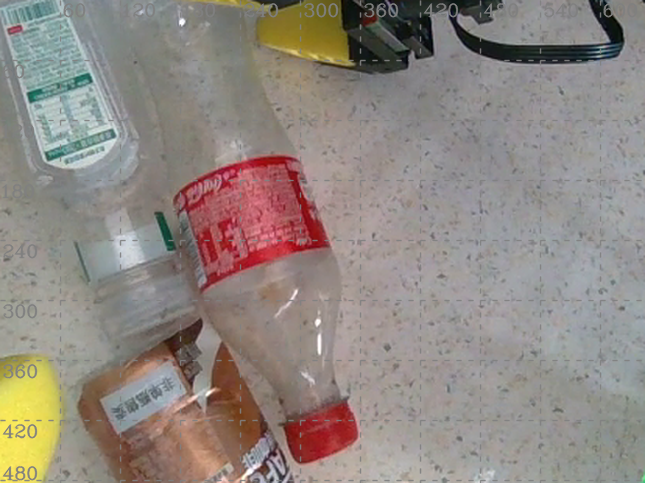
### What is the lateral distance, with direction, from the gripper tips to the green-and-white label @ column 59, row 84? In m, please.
left 0.125 m

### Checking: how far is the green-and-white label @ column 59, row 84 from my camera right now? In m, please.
0.252 m

